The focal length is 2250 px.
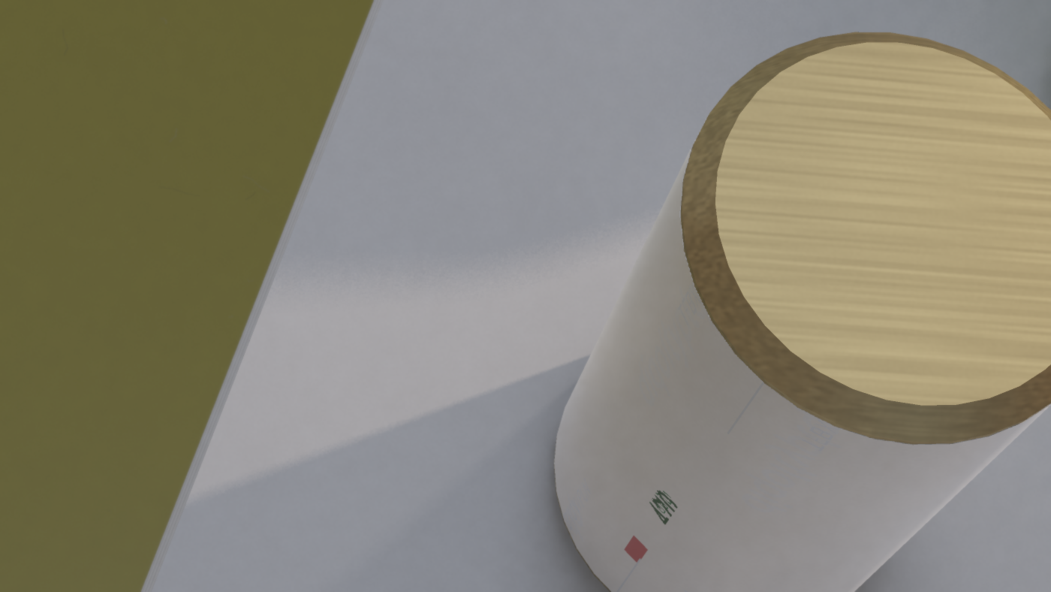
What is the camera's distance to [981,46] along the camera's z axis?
486 millimetres

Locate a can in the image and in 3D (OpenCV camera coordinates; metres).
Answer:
(818, 325), at (0.041, 0.004, 0.317)

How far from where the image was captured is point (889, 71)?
1.101 ft

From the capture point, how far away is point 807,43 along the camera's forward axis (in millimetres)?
339

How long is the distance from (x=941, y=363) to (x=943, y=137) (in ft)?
0.118

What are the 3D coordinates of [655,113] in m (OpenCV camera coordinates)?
(0.027, -0.038, 0.467)

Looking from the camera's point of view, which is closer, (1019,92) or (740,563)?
(1019,92)

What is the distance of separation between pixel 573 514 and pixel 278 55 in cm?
85.3

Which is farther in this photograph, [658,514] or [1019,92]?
[658,514]

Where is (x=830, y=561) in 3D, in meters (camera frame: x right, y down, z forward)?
(0.050, 0.044, 0.372)

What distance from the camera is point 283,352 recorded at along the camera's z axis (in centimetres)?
43.4

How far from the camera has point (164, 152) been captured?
1207 mm

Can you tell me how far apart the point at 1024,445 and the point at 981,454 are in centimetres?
12.4

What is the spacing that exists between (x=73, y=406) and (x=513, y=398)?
29.25 inches

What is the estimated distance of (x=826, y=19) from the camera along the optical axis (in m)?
0.483

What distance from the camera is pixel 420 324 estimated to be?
0.441 metres

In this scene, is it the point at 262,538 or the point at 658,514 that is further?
the point at 262,538

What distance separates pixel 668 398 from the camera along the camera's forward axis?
13.71 inches
